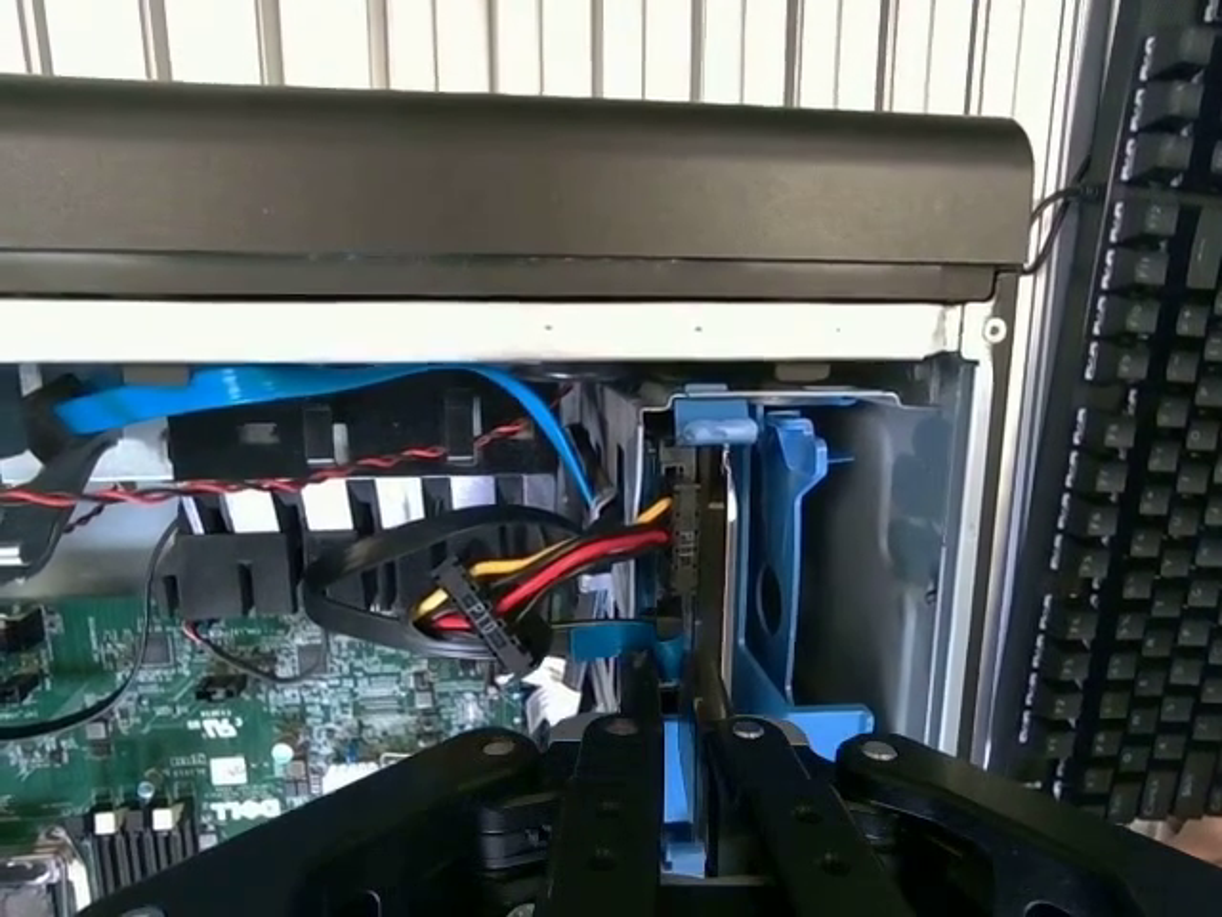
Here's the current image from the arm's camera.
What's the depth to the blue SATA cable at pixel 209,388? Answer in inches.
5.6 in
